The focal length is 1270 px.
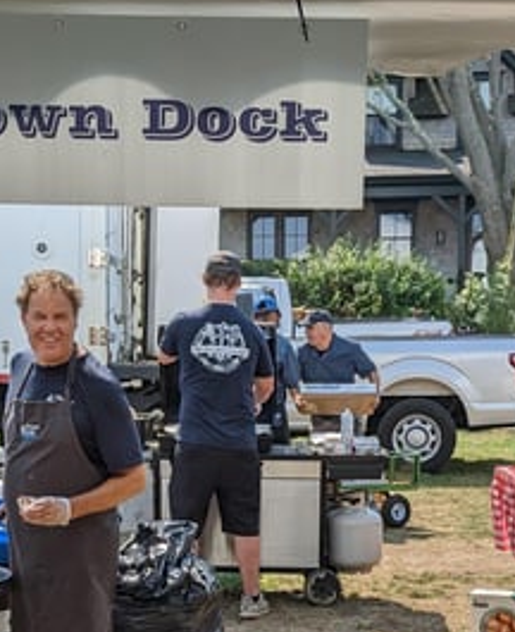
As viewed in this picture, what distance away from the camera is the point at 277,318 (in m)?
10.1

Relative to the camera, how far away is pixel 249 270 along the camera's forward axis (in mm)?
21309

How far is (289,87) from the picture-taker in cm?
368

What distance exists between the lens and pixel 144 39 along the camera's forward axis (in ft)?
12.1

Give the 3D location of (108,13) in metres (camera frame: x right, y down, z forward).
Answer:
(-0.44, -0.87, 3.80)

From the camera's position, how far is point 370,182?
2650 centimetres

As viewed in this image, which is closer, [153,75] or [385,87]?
[153,75]

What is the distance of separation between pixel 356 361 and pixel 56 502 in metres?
5.39

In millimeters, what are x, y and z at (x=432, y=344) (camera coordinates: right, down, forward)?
(1584, 268, 11644)

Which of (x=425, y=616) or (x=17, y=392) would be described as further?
(x=425, y=616)

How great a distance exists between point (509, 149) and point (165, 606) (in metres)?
19.1

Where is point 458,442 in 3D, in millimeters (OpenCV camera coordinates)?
(2163, 1363, 13723)

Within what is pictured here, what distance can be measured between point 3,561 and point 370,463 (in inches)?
119

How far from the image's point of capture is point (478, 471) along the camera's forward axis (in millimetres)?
11801

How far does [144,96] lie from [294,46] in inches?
17.5

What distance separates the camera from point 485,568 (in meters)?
8.08

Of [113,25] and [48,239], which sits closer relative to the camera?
[113,25]

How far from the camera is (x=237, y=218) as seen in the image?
85.8ft

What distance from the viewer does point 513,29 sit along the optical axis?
4081 millimetres

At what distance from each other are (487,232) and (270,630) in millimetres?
16142

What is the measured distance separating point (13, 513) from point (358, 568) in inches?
142

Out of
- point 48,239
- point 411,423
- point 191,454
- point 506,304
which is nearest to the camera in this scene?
point 191,454

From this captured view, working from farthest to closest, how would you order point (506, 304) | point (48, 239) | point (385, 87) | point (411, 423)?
point (385, 87)
point (506, 304)
point (411, 423)
point (48, 239)
